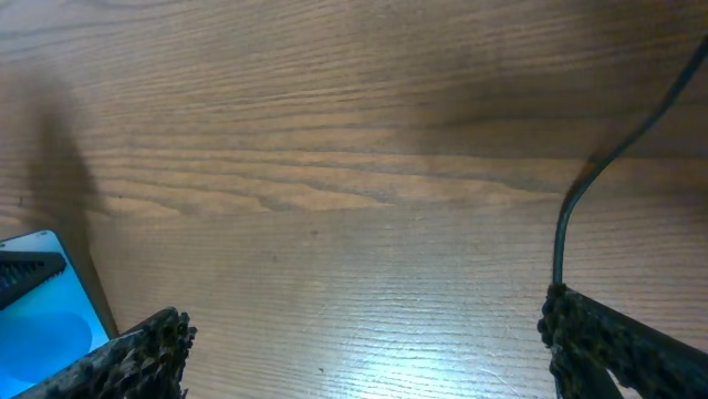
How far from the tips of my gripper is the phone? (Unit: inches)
12.5 in

